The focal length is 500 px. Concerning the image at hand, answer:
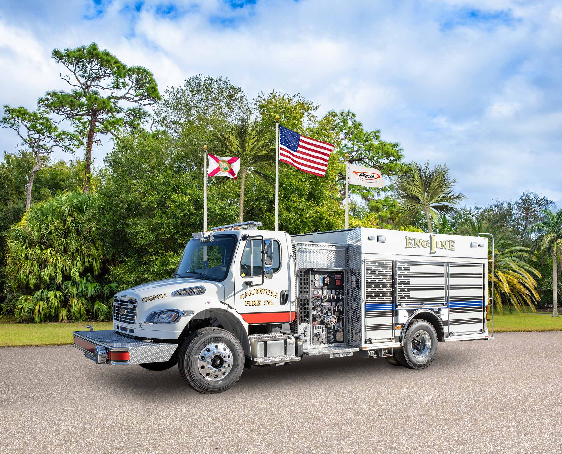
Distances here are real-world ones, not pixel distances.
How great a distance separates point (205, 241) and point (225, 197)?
12026 mm

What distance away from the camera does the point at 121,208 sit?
70.0 feet

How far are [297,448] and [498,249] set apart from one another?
79.3ft

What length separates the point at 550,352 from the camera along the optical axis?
12.3 metres

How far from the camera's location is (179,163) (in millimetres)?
24135

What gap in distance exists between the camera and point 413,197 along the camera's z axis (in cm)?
2213

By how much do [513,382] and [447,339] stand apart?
6.49ft

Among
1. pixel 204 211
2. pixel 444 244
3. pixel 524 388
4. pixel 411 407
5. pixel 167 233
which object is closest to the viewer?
pixel 411 407

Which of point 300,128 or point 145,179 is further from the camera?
point 300,128

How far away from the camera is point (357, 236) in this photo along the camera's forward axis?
9378 millimetres

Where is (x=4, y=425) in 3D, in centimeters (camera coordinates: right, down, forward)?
(-332, 238, 599)

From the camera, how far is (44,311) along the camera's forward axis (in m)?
20.3

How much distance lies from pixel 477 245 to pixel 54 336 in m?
11.7

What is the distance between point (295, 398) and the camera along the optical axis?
7.49 meters

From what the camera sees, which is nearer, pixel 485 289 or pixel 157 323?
pixel 157 323

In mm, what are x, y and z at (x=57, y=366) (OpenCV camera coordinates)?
(-4380, 2720, 9771)

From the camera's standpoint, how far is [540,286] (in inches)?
1208

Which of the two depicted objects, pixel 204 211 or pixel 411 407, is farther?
pixel 204 211

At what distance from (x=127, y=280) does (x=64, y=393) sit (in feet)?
41.8

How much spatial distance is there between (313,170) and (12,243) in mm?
14261

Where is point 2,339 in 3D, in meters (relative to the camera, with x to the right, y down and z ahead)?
(-7.58, 3.06, 13.59)

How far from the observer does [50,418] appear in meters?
6.30

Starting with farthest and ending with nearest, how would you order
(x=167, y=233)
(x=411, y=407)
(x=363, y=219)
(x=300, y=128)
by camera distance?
(x=363, y=219)
(x=300, y=128)
(x=167, y=233)
(x=411, y=407)
